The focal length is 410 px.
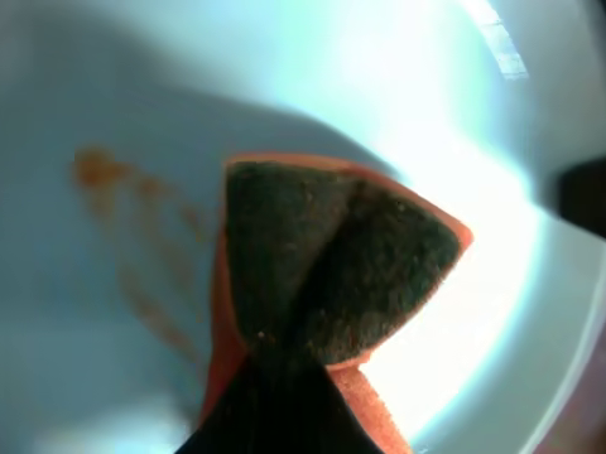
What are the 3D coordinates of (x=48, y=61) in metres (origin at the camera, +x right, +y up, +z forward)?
(-0.056, 0.037, 0.087)

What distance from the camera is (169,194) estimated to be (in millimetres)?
105

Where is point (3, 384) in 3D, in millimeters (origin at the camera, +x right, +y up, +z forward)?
(-70, -37, 91)

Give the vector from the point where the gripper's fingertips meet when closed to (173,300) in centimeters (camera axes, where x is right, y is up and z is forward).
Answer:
(-2.8, 1.4, 1.3)

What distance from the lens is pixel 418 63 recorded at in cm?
12.1

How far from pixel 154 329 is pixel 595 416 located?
0.722 ft

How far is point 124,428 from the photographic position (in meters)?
0.104

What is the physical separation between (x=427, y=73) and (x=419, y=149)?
2.2 cm

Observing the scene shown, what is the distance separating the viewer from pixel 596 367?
207 millimetres

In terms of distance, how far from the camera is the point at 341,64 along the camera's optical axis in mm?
114

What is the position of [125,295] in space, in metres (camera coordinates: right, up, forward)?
(-0.046, -0.018, 0.102)

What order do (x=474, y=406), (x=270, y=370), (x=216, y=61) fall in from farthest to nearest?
(x=474, y=406), (x=216, y=61), (x=270, y=370)

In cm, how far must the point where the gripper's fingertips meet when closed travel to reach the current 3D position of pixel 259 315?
1.4

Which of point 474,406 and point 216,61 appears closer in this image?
point 216,61

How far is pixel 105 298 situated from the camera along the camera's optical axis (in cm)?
10.0

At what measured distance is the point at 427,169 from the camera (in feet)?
0.425

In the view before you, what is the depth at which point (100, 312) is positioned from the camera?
100 mm

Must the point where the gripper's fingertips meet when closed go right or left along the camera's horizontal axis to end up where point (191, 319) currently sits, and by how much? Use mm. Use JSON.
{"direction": "left", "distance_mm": 24}

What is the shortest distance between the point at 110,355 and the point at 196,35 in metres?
0.083

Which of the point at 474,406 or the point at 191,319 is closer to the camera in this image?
the point at 191,319

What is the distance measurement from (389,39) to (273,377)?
95mm

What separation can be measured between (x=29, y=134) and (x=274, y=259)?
0.063 m

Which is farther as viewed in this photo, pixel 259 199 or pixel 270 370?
pixel 259 199

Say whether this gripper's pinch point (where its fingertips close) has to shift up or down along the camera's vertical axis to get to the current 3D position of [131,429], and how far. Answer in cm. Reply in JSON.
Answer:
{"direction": "down", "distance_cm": 2.0}

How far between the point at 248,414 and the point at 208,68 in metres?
0.081

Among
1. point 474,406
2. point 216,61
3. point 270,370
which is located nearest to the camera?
point 270,370

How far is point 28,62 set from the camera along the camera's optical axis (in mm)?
85
